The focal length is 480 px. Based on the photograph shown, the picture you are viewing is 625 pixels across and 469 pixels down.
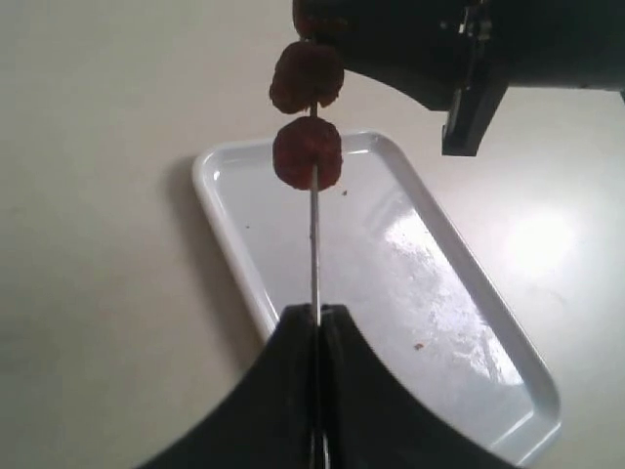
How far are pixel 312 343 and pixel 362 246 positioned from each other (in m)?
0.24

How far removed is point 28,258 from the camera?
239mm

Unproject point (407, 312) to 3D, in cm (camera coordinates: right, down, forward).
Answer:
(6.5, 6.7, 32.3)

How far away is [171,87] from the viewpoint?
1.129 feet

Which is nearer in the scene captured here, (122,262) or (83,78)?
(122,262)

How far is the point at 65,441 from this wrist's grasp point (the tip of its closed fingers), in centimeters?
15.0

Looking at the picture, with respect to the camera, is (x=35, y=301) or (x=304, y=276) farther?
(x=304, y=276)

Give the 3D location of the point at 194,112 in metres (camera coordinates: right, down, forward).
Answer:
(-0.082, -0.070, 0.340)

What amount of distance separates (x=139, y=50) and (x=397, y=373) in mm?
285

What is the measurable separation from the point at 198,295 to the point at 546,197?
0.38 meters

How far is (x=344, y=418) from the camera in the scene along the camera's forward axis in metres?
0.07

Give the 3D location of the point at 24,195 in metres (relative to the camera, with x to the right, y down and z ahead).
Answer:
(-0.150, -0.009, 0.255)

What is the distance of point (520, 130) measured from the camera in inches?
21.39

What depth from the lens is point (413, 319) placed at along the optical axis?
32.1cm

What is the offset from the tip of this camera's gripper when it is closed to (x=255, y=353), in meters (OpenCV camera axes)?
(-0.032, 0.045, 0.143)

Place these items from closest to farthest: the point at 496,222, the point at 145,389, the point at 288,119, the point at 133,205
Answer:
the point at 145,389, the point at 133,205, the point at 288,119, the point at 496,222

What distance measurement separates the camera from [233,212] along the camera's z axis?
1.003 ft

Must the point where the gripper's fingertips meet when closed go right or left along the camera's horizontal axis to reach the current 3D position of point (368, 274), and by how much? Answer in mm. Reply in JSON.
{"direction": "right", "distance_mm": 38}

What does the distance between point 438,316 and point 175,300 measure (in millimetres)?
179

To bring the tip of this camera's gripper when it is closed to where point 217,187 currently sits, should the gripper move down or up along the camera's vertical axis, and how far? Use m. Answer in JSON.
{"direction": "up", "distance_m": 0.048}

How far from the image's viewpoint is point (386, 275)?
33.3 cm

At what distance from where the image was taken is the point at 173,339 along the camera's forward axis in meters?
0.25

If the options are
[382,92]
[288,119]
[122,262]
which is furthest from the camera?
[382,92]

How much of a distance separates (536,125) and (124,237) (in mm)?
487

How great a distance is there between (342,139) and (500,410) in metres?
0.22

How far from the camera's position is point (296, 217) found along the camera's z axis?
0.33m

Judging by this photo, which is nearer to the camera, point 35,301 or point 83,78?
point 35,301
